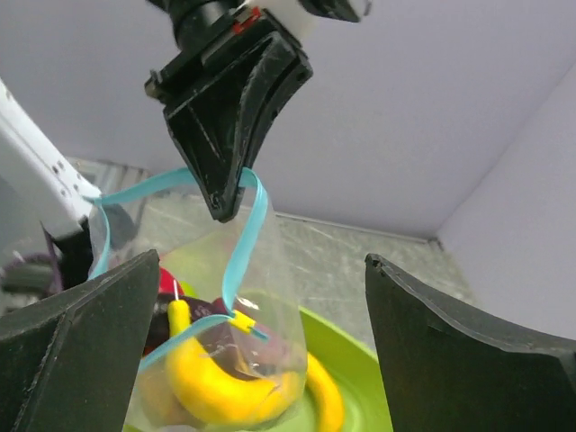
Query: Measure how far the spot at (x=151, y=285) and the spot at (x=136, y=151) are from each other. Give it in m.
Result: 0.680 meters
Query: Please report how much more distance separates the camera from the spot at (x=136, y=151) than from the spot at (x=151, y=285). Give it in m.
Result: 0.614 meters
Query: camera to the spot at (x=498, y=294) longer than camera to the spot at (x=152, y=264)?
Result: yes
